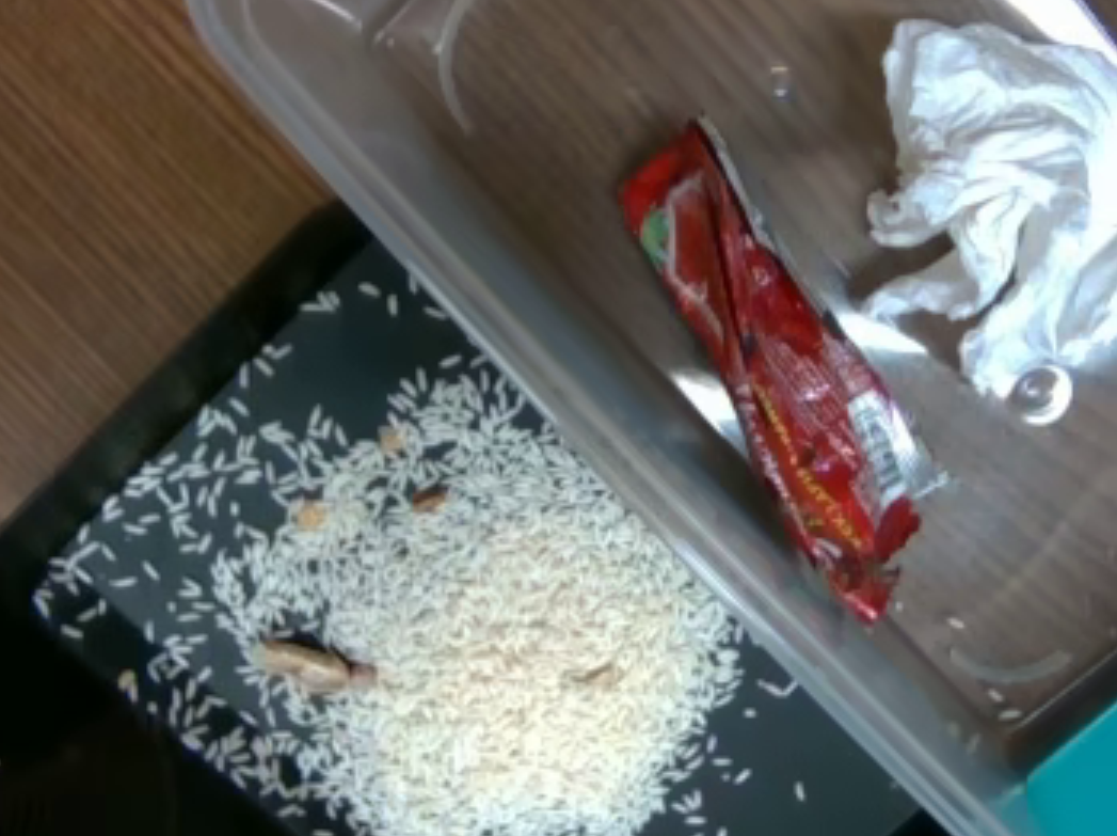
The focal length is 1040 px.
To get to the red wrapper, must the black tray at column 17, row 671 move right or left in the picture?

right

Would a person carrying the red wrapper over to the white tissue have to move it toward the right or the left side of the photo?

right

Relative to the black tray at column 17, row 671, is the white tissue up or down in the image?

up

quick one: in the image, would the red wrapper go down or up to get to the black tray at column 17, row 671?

down

